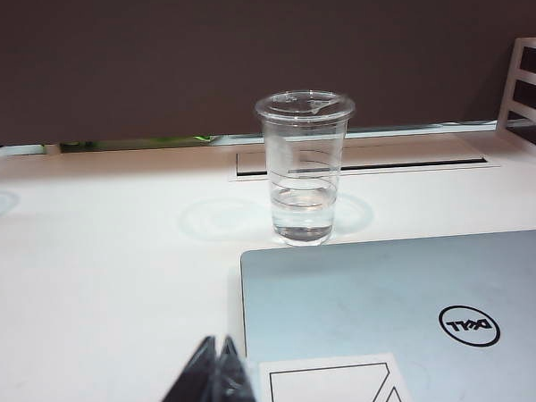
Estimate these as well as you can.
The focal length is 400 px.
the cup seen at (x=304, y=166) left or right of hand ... right
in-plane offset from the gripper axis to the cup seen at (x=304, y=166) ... 0.050 m to the right; 0.083 m down
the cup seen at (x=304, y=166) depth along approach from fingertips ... 0.276 m
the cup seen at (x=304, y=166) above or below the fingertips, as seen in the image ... above
